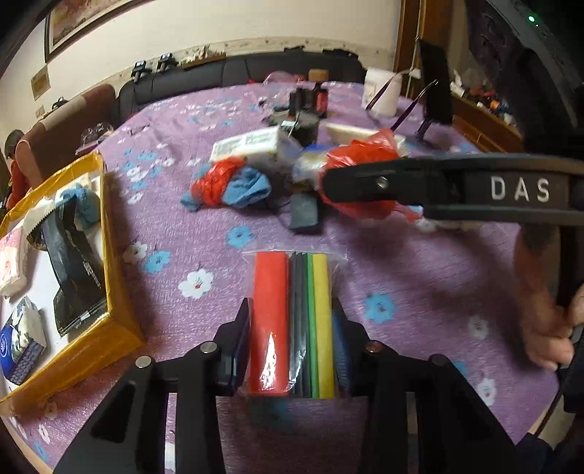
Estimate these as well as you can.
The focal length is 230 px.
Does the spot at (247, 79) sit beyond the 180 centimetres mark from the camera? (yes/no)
No.
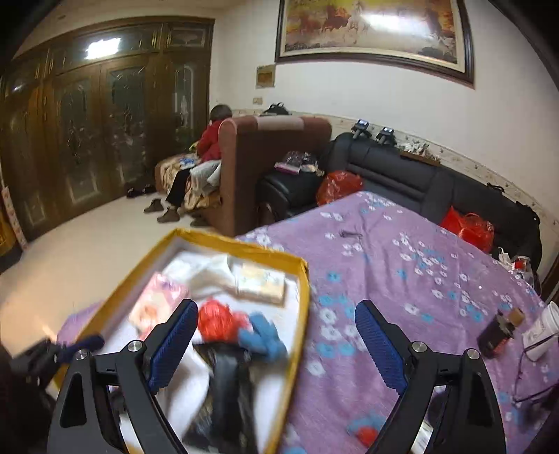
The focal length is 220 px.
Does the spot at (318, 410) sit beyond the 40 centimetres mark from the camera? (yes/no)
No.
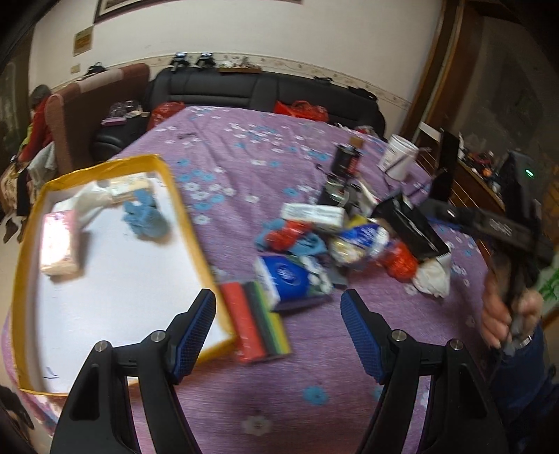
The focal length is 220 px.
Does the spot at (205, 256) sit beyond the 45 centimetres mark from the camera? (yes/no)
No.
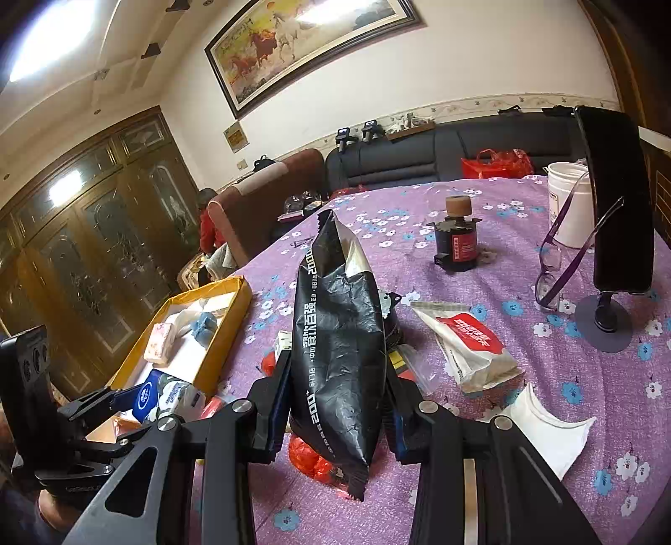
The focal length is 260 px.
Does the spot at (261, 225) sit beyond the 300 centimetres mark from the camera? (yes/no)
No.
